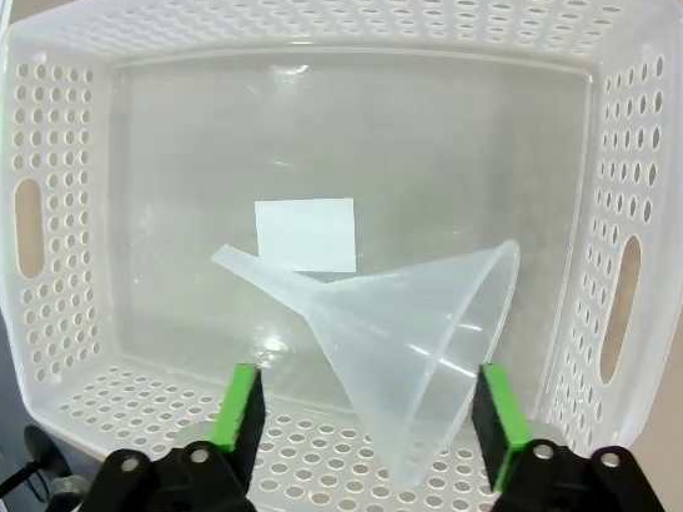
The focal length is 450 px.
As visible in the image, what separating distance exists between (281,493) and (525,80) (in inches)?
8.33

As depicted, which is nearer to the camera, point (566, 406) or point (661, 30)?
point (661, 30)

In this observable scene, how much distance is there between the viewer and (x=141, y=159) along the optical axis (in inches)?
9.40

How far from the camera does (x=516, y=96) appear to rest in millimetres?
180

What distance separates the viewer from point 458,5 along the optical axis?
0.136 metres

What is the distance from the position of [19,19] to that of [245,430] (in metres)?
0.351

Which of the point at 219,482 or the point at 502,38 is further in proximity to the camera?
the point at 502,38

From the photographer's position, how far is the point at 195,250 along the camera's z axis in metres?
0.240

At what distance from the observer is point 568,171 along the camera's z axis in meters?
0.181

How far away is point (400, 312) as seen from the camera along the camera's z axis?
21.2cm

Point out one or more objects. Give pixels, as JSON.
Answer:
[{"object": "funnel", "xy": [416, 329]}]

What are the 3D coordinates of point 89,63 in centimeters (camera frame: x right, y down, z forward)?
(-14.6, -11.1, 21.7)

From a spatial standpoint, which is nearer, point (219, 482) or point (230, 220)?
point (219, 482)

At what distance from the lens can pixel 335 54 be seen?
0.198 meters

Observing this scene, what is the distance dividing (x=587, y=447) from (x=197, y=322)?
20.9 centimetres

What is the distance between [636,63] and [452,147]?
0.089 m

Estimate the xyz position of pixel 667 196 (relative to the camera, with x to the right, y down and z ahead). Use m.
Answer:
(0.100, -0.018, 0.113)

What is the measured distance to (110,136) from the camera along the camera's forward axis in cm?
24.2
